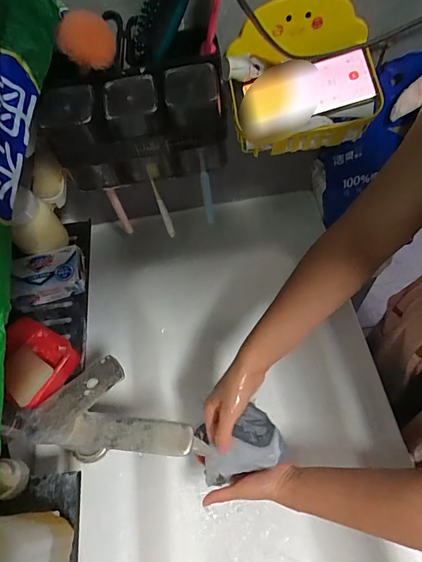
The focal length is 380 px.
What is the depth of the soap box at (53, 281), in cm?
49.8
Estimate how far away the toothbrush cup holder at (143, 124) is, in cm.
47.2
